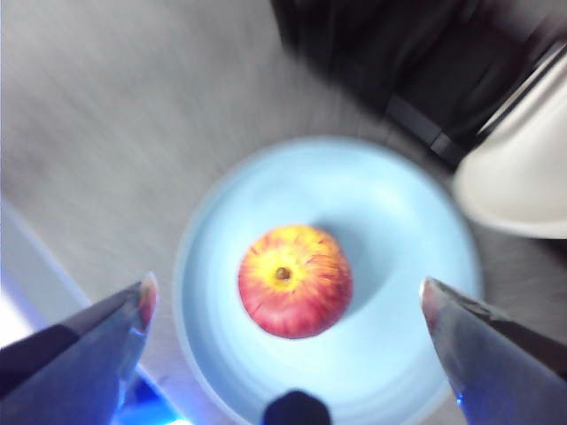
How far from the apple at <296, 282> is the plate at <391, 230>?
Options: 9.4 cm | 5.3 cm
9.4 cm
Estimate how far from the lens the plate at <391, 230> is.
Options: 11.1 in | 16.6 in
11.1 in
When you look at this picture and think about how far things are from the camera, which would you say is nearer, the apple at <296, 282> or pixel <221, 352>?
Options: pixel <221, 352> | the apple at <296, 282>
the apple at <296, 282>
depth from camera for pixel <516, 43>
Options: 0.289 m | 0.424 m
0.289 m
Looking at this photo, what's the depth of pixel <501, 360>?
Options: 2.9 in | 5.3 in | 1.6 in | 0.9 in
2.9 in
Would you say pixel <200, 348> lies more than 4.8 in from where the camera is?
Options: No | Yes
Yes
